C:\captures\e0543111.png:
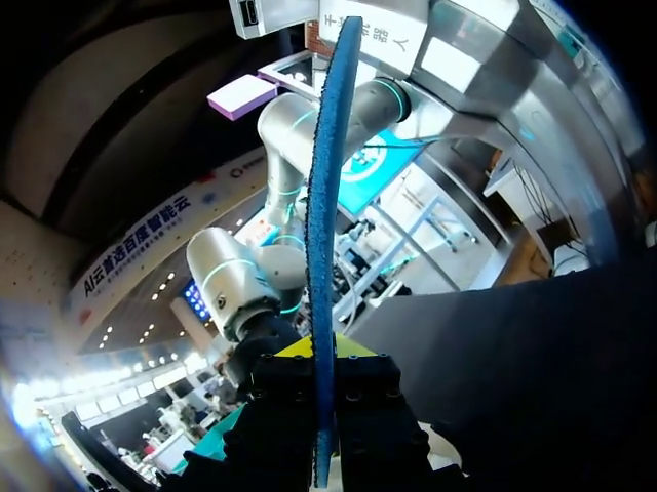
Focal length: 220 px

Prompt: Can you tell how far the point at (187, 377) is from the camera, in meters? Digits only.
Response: 4.12

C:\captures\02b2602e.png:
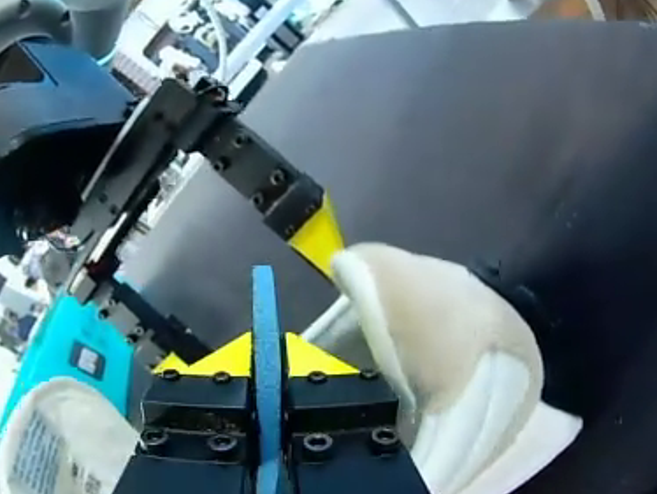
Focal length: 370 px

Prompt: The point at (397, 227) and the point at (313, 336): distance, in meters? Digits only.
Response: 0.15

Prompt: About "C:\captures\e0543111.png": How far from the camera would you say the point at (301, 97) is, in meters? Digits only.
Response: 0.34

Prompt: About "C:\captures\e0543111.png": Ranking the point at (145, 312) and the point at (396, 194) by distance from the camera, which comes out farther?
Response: point at (145, 312)

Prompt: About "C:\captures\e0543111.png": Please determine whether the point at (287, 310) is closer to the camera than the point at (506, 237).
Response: Yes

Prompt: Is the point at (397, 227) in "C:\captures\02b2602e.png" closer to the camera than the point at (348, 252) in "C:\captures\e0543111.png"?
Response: Yes

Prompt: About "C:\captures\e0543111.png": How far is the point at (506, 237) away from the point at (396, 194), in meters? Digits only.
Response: 2.56

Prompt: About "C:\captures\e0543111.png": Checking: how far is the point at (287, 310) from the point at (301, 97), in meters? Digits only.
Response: 0.41

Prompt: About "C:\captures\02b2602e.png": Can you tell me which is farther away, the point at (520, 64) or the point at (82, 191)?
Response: point at (520, 64)

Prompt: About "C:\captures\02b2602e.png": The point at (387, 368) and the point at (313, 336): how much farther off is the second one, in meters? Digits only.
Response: 0.06

